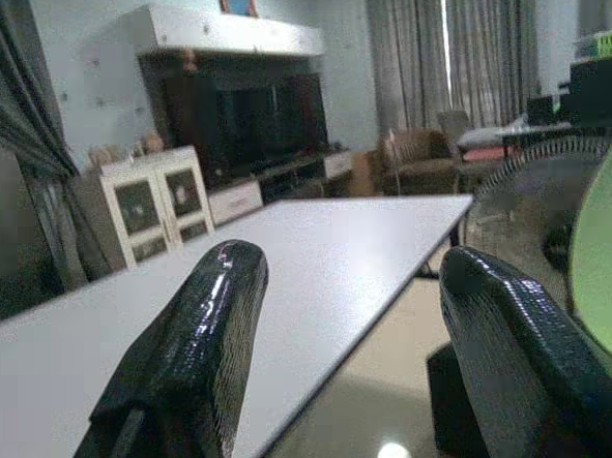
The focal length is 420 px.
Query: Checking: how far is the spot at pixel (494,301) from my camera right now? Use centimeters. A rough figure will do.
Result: 7 centimeters
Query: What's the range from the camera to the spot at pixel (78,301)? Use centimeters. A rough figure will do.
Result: 91 centimeters
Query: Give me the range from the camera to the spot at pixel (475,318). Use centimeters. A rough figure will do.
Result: 8 centimeters
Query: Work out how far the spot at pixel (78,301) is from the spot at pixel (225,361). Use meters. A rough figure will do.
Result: 0.97 meters
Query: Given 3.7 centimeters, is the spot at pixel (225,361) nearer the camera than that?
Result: No
